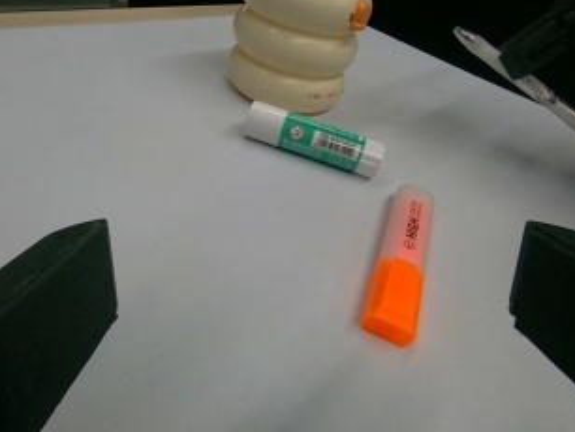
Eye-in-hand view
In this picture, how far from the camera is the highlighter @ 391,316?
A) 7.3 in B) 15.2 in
A
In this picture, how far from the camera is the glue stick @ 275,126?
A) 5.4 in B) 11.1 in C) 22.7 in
B
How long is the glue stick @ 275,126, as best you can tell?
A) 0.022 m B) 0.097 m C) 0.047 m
B
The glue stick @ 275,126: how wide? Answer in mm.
24 mm
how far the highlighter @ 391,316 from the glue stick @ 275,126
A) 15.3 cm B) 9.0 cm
A
